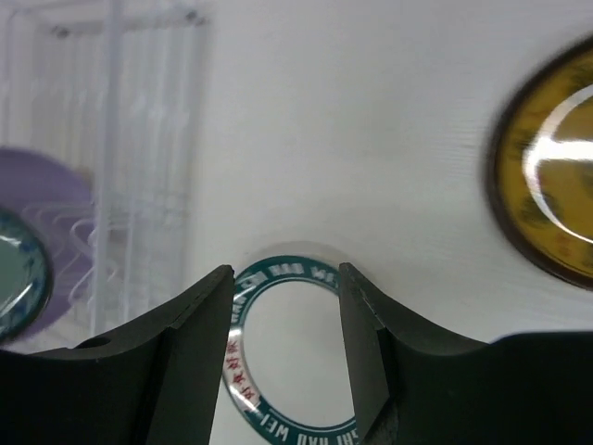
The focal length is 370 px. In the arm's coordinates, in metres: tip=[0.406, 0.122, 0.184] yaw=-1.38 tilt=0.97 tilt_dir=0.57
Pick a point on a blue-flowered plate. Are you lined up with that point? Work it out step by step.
Blue-flowered plate: at (23, 301)
Going straight down, the gripper lands at: (388, 249)
Error right in the picture: about -0.265 m
Error up in the picture: about -0.040 m
Picture right, in the arm's axes = (cos(yaw), sin(yaw)) = (cos(-1.38), sin(-1.38)) = (0.190, -0.982)
Picture up, in the arm's axes = (-sin(yaw), cos(yaw)) = (0.982, 0.190)
Move = error right * picture right + error up * picture up = -0.265 * (0.190, -0.982) + (-0.040) * (0.982, 0.190) = (-0.090, 0.253) m
Target = tip + move = (0.406, 0.122) + (-0.090, 0.253) = (0.316, 0.375) m
Length of the move = sqrt((-0.090)^2 + 0.253^2) = 0.269 m
Lined up (within 0.02 m)? 0.269 >= 0.02, so no
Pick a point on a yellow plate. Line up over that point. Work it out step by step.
Yellow plate: at (540, 166)
Going straight down, the gripper lands at: (388, 249)
Error right in the picture: about 0.100 m
Error up in the picture: about 0.054 m
Picture right, in the arm's axes = (cos(yaw), sin(yaw)) = (cos(-1.38), sin(-1.38)) = (0.190, -0.982)
Picture up, in the arm's axes = (-sin(yaw), cos(yaw)) = (0.982, 0.190)
Move = error right * picture right + error up * picture up = 0.100 * (0.190, -0.982) + 0.054 * (0.982, 0.190) = (0.072, -0.088) m
Target = tip + move = (0.406, 0.122) + (0.072, -0.088) = (0.478, 0.034) m
Length of the move = sqrt(0.072^2 + (-0.088)^2) = 0.114 m
Lined up before the move (within 0.02 m)? 0.114 >= 0.02, so no
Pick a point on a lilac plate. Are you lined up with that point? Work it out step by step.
Lilac plate: at (42, 190)
Going straight down, the gripper lands at: (388, 249)
Error right in the picture: about -0.334 m
Error up in the picture: about 0.058 m
Picture right, in the arm's axes = (cos(yaw), sin(yaw)) = (cos(-1.38), sin(-1.38)) = (0.190, -0.982)
Picture up, in the arm's axes = (-sin(yaw), cos(yaw)) = (0.982, 0.190)
Move = error right * picture right + error up * picture up = -0.334 * (0.190, -0.982) + 0.058 * (0.982, 0.190) = (-0.007, 0.339) m
Target = tip + move = (0.406, 0.122) + (-0.007, 0.339) = (0.399, 0.461) m
Length of the move = sqrt((-0.007)^2 + 0.339^2) = 0.339 m
Lined up (within 0.02 m)? 0.339 >= 0.02, so no
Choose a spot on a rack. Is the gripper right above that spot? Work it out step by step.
Rack: at (99, 88)
Going straight down, the gripper lands at: (388, 249)
Error right in the picture: about -0.341 m
Error up in the picture: about 0.187 m
Picture right, in the arm's axes = (cos(yaw), sin(yaw)) = (cos(-1.38), sin(-1.38)) = (0.190, -0.982)
Picture up, in the arm's axes = (-sin(yaw), cos(yaw)) = (0.982, 0.190)
Move = error right * picture right + error up * picture up = -0.341 * (0.190, -0.982) + 0.187 * (0.982, 0.190) = (0.119, 0.370) m
Target = tip + move = (0.406, 0.122) + (0.119, 0.370) = (0.525, 0.492) m
Length of the move = sqrt(0.119^2 + 0.370^2) = 0.389 m
Lined up (within 0.02 m)? 0.389 >= 0.02, so no
